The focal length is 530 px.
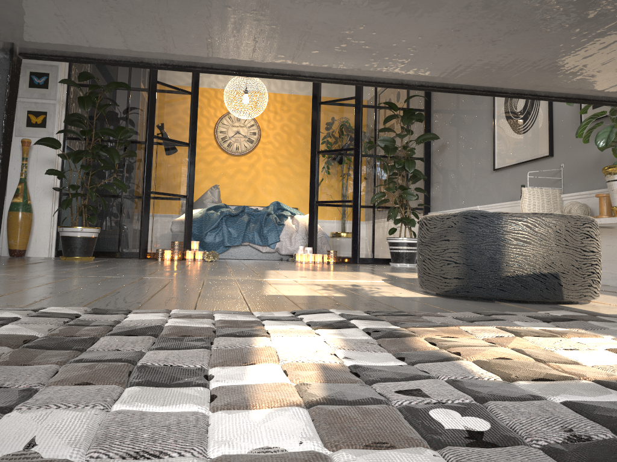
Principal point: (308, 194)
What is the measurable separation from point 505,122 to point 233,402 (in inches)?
173

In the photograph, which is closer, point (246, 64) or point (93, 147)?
point (246, 64)

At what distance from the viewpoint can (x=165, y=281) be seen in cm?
258

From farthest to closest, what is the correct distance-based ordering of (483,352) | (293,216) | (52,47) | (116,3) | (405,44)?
(293,216) > (483,352) > (52,47) > (405,44) > (116,3)

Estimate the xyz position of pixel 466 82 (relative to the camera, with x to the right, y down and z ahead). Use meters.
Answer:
(0.25, -0.18, 0.84)

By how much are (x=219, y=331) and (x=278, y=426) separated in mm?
543

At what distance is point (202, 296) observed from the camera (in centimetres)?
192

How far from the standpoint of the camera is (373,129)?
6.07 metres

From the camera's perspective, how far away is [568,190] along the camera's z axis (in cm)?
371

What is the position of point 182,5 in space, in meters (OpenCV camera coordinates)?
(-0.14, -0.21, 0.59)

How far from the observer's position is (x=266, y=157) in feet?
27.9

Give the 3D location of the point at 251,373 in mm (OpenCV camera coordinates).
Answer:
(-77, 242, 718)

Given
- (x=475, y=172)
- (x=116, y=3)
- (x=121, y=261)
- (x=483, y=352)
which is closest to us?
(x=116, y=3)

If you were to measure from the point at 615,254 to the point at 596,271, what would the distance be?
1.45 m

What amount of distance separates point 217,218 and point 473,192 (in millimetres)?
2877

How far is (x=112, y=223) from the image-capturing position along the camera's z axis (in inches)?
216

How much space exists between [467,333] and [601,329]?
1.25ft

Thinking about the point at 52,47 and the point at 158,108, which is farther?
the point at 158,108

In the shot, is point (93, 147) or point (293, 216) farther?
point (293, 216)

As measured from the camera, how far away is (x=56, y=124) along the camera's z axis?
5.34m

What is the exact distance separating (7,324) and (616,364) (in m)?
1.10

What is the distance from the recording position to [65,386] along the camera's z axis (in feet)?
2.07

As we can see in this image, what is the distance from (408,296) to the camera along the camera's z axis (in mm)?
2132
